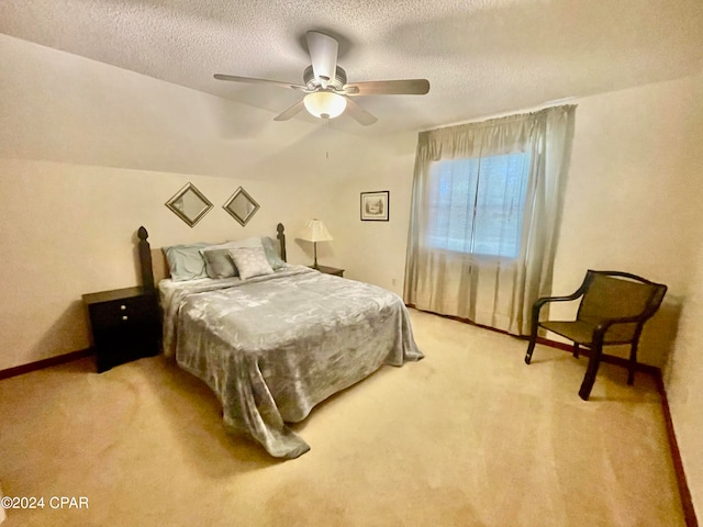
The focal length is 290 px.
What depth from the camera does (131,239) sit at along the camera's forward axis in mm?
2826

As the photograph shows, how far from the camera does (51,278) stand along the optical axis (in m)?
2.45

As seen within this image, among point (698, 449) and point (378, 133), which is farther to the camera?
point (378, 133)

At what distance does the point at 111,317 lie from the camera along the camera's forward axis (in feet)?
7.89

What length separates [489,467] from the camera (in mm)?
1535

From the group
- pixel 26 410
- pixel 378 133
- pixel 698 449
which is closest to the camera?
pixel 698 449

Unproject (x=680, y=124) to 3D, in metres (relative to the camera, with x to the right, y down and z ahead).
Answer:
(2.45, -1.03, 2.13)

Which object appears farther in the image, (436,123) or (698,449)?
(436,123)

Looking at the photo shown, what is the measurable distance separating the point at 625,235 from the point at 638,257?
203mm

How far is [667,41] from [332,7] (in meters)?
1.91

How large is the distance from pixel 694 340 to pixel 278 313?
8.40 feet

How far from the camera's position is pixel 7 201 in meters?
2.20

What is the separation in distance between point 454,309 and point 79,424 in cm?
345

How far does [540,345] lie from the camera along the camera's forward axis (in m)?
2.93

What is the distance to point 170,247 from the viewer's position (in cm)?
295

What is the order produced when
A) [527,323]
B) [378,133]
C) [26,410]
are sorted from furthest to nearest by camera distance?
[378,133]
[527,323]
[26,410]

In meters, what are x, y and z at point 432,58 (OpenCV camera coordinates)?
(0.52, -1.31, 1.83)

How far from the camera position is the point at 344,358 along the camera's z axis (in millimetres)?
2053

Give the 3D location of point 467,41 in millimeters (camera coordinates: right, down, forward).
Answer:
(666, -1278, 1646)

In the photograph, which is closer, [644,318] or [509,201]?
[644,318]

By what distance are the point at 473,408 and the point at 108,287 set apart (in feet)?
11.0

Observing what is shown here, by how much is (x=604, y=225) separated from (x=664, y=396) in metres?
1.36

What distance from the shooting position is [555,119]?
8.46 feet
